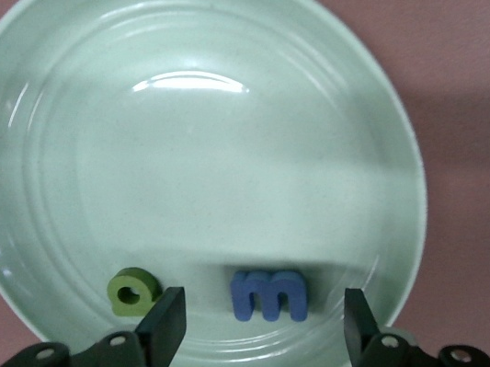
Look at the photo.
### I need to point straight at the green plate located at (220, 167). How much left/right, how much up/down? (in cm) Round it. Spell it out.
Two centimetres left / seven centimetres up.

